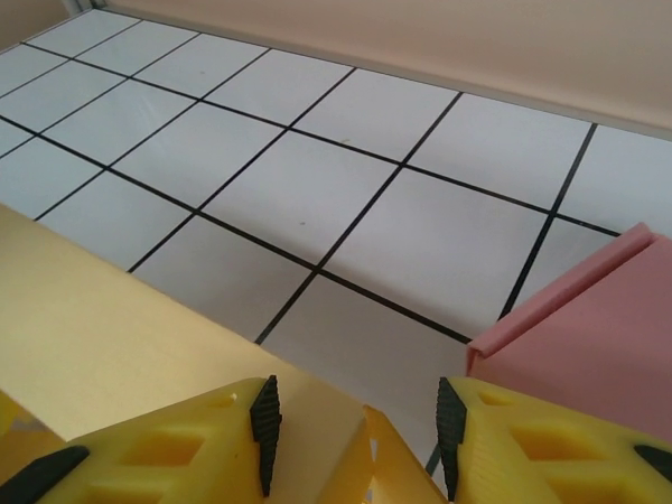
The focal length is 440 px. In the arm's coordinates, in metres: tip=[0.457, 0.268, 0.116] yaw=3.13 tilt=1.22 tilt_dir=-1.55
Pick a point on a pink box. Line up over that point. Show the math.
Pink box: pixel (607, 344)
Where the gripper would land: (364, 428)
Error right in the image ≈ 0.087 m
Error up in the image ≈ 0.043 m
Image right, in the arm's axes = (cos(yaw), sin(yaw)) = (cos(3.13), sin(3.13)) = (-1.000, 0.012)
Image up, in the arm's axes = (-sin(yaw), cos(yaw)) = (-0.012, -1.000)
Move = error right · image right + error up · image up = 0.087 · (-1.000, 0.012) + 0.043 · (-0.012, -1.000) = (-0.088, -0.042) m
New position = tip + move = (0.457, 0.268) + (-0.088, -0.042) = (0.369, 0.226) m
Distance to move = √((-0.088)² + (-0.042)²) = 0.098 m
Already lined up (within 0.02 m)? 0.098 ≥ 0.02, so no
